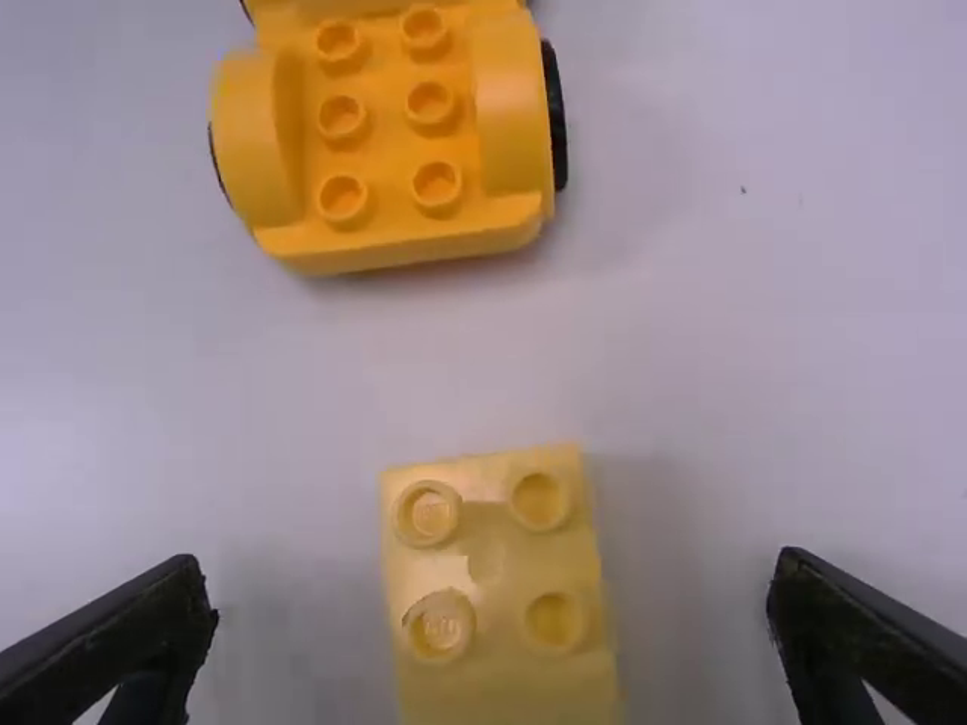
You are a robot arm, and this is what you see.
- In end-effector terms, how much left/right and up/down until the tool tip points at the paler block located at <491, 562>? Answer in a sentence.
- The offset is 0.000 meters to the right and 0.011 meters up.
